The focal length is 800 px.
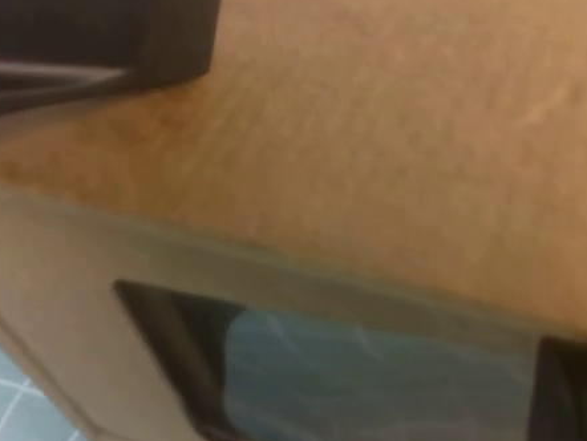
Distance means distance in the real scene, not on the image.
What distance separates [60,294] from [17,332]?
0.125ft

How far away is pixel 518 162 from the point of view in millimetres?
112

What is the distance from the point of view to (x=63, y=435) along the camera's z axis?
449 millimetres

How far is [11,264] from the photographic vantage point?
0.517ft

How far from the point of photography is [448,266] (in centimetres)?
10.5

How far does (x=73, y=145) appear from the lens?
0.126 metres

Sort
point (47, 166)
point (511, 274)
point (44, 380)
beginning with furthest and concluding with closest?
1. point (44, 380)
2. point (47, 166)
3. point (511, 274)

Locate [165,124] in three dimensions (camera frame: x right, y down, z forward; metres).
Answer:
(-0.020, -0.015, 0.126)

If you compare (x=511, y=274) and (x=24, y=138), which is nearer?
(x=511, y=274)

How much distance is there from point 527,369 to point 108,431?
0.148 metres

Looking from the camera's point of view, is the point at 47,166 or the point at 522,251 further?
the point at 47,166

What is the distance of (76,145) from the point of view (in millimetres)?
126

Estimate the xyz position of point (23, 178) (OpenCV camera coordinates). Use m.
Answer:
(-0.042, -0.007, 0.126)

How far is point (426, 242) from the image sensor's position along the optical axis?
108mm

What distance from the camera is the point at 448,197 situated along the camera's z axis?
111 mm

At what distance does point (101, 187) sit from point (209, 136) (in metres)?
0.018
